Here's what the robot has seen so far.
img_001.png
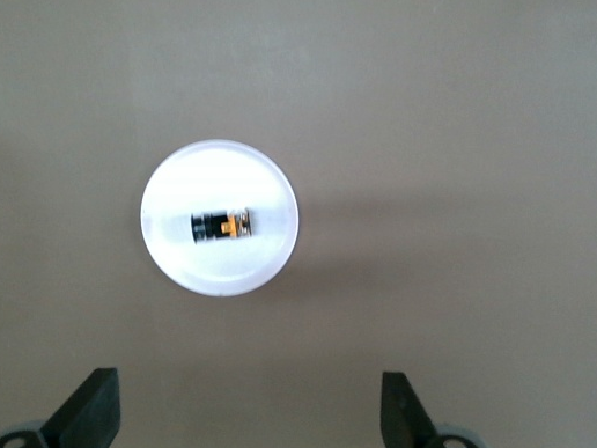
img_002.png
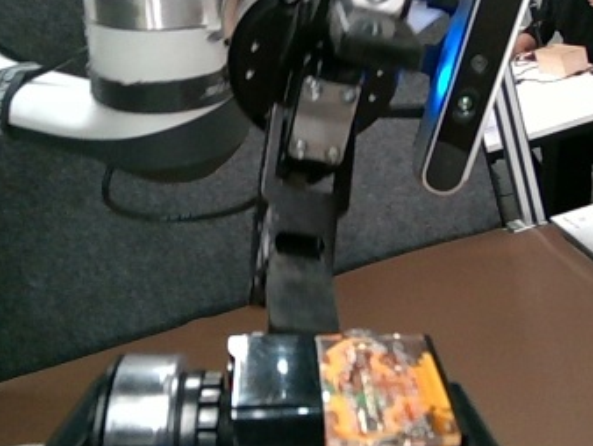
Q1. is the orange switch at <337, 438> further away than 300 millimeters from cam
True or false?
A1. False

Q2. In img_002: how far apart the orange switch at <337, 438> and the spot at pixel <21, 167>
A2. About 1321 millimeters.

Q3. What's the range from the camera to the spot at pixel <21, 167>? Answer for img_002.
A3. Roughly 1323 millimeters.

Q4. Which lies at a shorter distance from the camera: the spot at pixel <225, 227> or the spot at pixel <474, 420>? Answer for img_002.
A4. Pretty sure it's the spot at pixel <474, 420>.

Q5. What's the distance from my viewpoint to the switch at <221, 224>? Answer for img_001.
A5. 514 millimeters, roughly.

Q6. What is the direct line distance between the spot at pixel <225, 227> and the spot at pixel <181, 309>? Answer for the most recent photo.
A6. roughly 190 millimeters

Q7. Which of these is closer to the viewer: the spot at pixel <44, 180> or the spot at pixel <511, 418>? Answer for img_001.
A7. It's the spot at pixel <44, 180>.

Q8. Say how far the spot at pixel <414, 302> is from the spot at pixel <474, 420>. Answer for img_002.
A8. Roughly 1047 millimeters.

